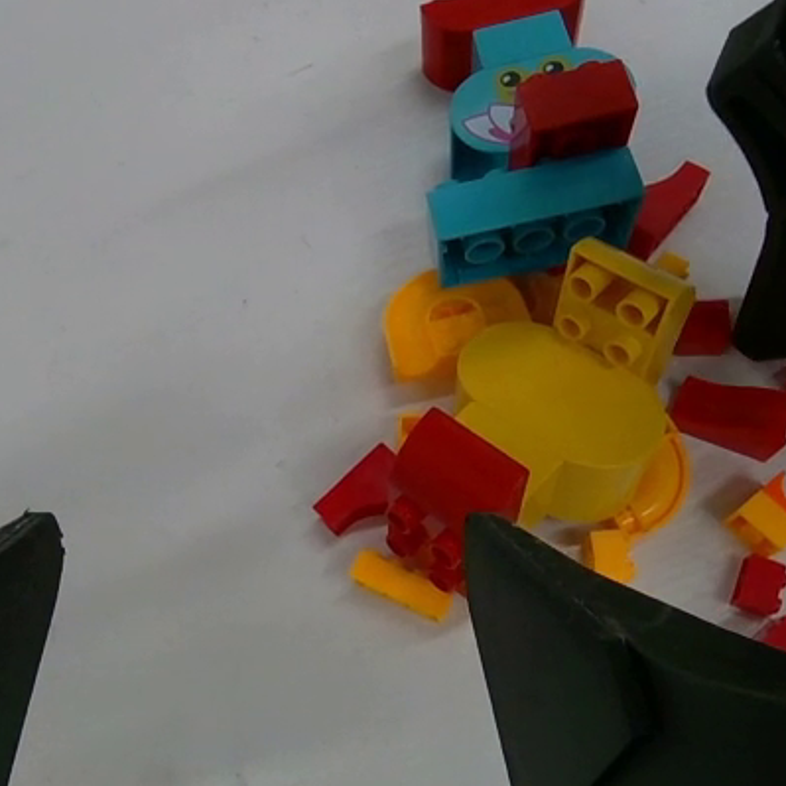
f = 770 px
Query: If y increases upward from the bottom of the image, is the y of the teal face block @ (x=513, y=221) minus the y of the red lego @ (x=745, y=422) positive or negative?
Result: positive
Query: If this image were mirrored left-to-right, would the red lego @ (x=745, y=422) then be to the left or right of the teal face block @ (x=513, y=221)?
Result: left
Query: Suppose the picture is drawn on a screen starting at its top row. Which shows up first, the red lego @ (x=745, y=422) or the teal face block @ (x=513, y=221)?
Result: the teal face block
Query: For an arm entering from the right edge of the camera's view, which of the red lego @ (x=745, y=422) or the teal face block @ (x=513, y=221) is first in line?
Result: the red lego
